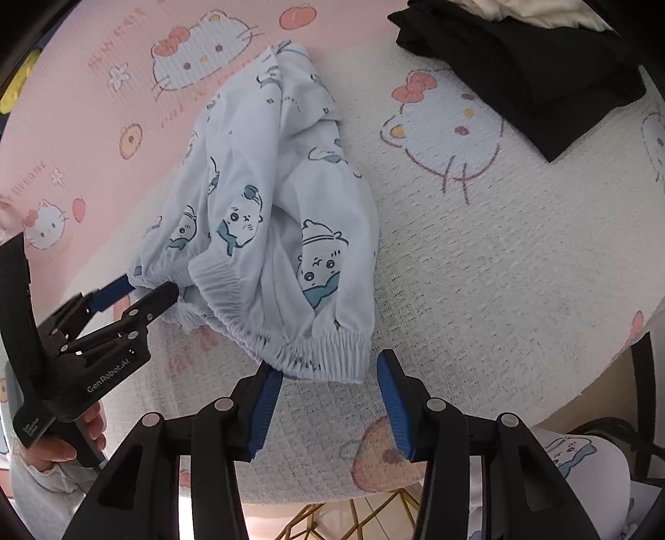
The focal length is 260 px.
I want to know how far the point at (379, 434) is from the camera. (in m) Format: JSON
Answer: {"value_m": 0.138}
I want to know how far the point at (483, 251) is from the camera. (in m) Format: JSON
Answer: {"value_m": 0.144}
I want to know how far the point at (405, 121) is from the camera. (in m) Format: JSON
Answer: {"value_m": 0.184}
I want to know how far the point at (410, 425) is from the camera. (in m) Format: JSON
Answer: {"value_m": 0.069}
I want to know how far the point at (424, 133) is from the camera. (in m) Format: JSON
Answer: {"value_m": 0.176}
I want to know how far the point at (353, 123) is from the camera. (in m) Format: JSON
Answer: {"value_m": 0.200}
